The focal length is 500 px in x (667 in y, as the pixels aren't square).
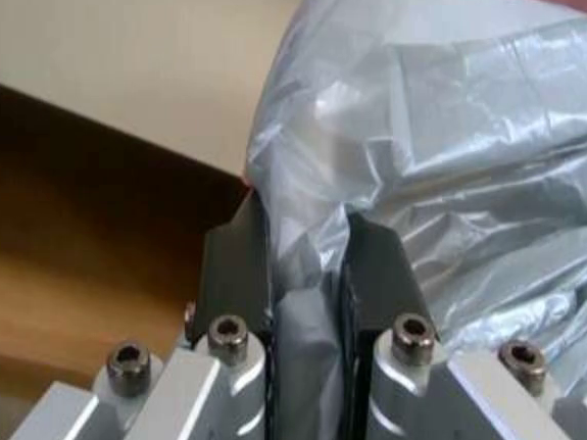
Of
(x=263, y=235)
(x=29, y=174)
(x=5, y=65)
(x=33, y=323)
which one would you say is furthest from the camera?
(x=29, y=174)

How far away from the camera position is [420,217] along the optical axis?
134 mm

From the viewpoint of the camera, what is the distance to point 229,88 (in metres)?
0.31

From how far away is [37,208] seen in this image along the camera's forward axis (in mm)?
508

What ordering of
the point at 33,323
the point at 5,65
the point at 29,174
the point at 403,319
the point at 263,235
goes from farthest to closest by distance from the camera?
the point at 29,174 > the point at 33,323 > the point at 5,65 > the point at 263,235 > the point at 403,319

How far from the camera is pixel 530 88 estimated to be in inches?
5.50

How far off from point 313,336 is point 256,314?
1.6 centimetres

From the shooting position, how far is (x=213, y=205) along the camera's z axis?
665mm

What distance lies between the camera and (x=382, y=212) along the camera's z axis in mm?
126

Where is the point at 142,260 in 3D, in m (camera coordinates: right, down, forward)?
(-0.169, 0.034, 0.545)

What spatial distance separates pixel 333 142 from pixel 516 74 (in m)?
0.06

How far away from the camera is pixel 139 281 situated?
0.53m

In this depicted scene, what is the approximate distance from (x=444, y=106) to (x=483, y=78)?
14 mm

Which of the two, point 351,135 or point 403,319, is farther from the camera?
point 351,135

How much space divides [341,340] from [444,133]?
1.93 inches

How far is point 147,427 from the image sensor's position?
72mm

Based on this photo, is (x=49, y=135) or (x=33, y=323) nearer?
(x=33, y=323)

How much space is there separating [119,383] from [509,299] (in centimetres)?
10.9

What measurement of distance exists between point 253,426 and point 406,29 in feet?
0.27

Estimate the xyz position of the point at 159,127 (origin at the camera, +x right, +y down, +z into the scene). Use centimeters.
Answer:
(-8.6, -4.5, 31.2)

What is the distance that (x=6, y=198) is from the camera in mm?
495

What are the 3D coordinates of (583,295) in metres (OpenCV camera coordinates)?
(0.083, 0.016, 0.152)

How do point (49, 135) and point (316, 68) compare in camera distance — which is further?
point (49, 135)
